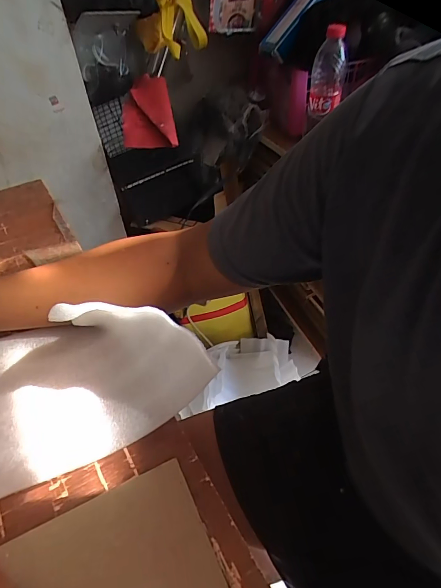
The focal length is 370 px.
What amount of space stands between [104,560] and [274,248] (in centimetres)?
29.3

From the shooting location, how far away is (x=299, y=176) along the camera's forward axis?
0.294 metres

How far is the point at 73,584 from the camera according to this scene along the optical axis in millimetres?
274

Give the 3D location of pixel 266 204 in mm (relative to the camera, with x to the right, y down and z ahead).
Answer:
(40, -79, 325)

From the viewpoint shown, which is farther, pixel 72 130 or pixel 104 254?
pixel 72 130

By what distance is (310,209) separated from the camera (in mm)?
295

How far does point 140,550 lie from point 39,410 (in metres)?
0.154

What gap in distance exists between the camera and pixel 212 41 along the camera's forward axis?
79.2cm

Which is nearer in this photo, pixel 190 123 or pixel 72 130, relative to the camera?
pixel 72 130

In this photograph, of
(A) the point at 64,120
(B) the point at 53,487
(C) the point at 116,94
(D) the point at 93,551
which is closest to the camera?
(D) the point at 93,551

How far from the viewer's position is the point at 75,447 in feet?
1.091

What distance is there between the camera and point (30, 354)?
38.7 centimetres

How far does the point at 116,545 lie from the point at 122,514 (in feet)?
0.069

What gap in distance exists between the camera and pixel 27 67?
61.9cm

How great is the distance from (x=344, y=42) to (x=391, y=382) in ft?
2.032

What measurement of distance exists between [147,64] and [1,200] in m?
0.498

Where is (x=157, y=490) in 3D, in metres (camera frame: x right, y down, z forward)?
(-0.055, 0.171, 0.318)

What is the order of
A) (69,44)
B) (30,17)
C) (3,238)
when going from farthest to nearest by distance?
1. (69,44)
2. (30,17)
3. (3,238)

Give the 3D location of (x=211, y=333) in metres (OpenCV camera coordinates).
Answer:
(-0.030, 0.130, 1.212)

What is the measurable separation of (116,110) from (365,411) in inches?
30.39

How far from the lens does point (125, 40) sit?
2.372ft

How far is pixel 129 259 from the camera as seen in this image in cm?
39.8

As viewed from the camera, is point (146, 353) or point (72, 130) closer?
point (146, 353)
